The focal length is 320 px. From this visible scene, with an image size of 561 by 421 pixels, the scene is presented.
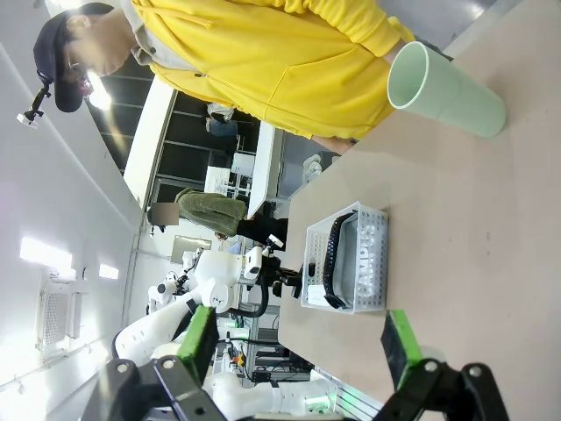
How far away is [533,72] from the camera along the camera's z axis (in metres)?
0.25

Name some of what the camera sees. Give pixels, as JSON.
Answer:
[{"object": "cup", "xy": [447, 82]}, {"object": "basket", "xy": [350, 264]}]
